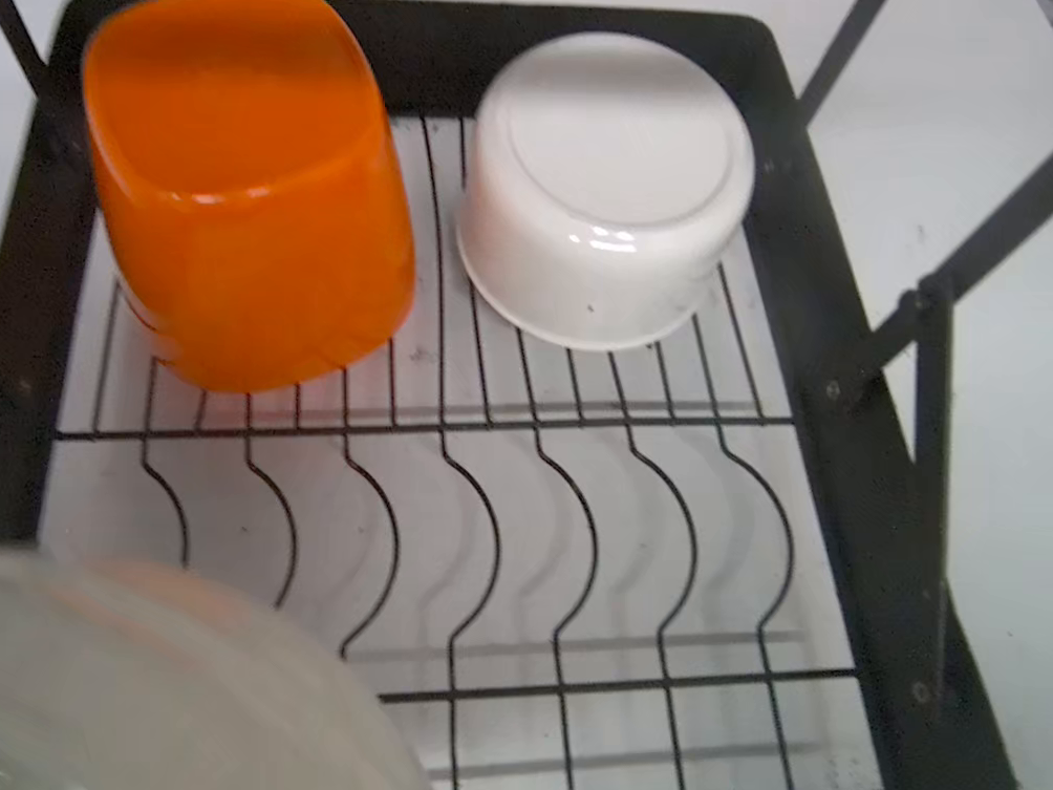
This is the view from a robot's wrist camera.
Which direction, right or left, would you tug the rack @ <852, 465> to get it farther from the middle of the image? -> Right
In a horizontally flipped print of this photo, which half, right or left, should you tell a friend to check for the part of the rack @ <852, 465>? -> Left
